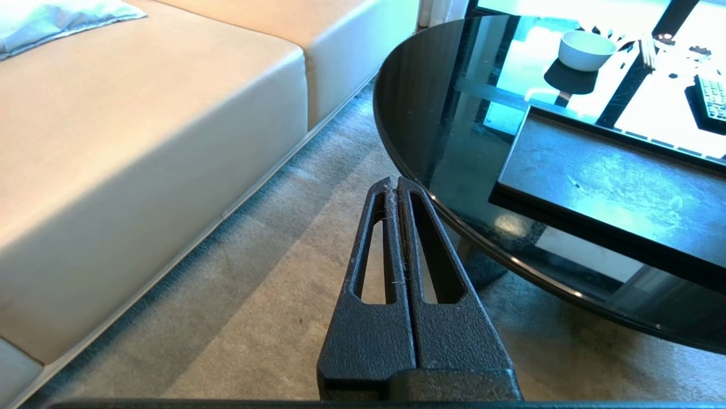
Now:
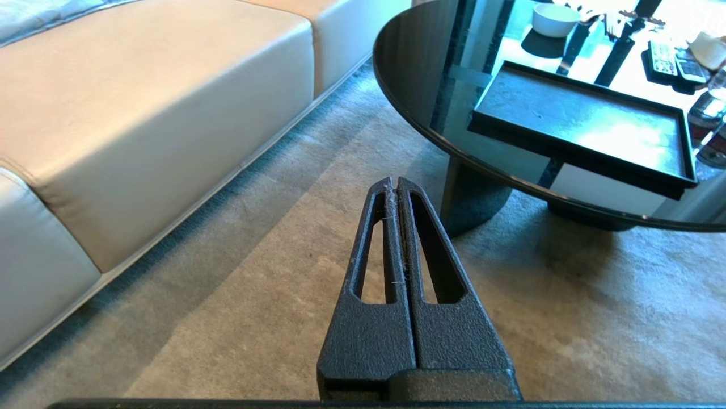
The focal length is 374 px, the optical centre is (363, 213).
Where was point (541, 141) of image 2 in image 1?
[581, 224]
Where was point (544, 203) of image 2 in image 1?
hidden
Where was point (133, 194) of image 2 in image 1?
[80, 275]
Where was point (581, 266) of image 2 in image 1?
[611, 334]
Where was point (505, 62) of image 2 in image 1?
[531, 109]
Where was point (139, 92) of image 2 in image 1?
[87, 153]
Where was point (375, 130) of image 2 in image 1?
[376, 162]
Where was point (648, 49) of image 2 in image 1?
[694, 86]
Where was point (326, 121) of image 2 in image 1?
[323, 152]
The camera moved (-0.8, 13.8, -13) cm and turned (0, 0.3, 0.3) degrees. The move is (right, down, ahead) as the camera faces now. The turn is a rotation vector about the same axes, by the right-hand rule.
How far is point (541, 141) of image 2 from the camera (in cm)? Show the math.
Match in image 1: (581, 224)
Lens distortion: small
Without the rotation = (581, 224) rotated by (0, -0.3, -0.3) degrees = (578, 223)
Disparity in y = 223 − 141 = 82 px
Pixels from centre = 223 − 213 = 10 px
Depth = (focal length × move down − pixels from centre × move ahead) ÷ disparity = (374 × 13.8 − 10 × (-13)) ÷ 82 = (5161.2 − (-130)) ÷ 82 = 5291.2 ÷ 82 = 64.5 cm
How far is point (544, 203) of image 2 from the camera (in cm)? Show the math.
Match in image 1: hidden, so can't triangulate
Estimated depth ≈ 115.8 cm
